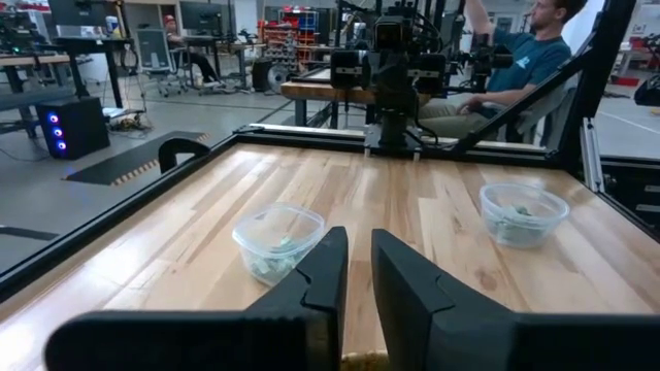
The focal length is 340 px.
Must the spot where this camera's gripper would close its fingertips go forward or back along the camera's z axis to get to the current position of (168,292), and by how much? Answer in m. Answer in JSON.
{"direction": "forward", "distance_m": 0.233}

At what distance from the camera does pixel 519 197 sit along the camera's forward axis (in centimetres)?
47.6

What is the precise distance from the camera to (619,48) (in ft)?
1.935

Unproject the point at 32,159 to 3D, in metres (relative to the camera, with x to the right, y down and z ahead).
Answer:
(-2.760, -0.271, 3.036)

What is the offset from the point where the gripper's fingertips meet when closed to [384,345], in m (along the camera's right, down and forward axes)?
(0.035, 0.119, 0.183)

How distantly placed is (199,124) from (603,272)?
3915mm

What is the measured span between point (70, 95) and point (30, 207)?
1550 millimetres

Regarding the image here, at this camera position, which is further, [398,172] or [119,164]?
[119,164]

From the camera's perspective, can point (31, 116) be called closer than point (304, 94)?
No

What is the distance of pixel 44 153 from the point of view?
3.211m

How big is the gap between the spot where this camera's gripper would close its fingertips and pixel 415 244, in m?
0.344

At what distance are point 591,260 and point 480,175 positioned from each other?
10.66 inches

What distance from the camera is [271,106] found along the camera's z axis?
4.630m

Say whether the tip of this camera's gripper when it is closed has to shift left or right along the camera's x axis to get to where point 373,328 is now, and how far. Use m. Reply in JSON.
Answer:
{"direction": "right", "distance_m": 0.028}

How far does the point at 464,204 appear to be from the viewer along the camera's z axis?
541 mm

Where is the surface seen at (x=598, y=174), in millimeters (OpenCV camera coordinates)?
(497, -26, 617)

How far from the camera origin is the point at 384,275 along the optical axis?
0.287ft

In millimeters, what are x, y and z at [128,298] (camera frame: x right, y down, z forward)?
(-206, 111, 334)

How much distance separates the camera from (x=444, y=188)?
1.964 feet

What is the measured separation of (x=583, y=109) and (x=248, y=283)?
70.0 cm

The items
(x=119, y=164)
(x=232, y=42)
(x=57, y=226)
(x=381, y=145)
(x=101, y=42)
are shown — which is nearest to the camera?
(x=381, y=145)

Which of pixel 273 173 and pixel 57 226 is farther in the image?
pixel 57 226

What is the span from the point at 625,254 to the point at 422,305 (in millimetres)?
513

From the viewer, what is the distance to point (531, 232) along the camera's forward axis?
0.414 m

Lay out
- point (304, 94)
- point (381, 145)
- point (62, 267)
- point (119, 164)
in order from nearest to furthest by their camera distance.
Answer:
point (62, 267) < point (381, 145) < point (304, 94) < point (119, 164)

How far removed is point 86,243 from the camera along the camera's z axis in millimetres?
411

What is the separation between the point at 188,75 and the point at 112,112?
1673 millimetres
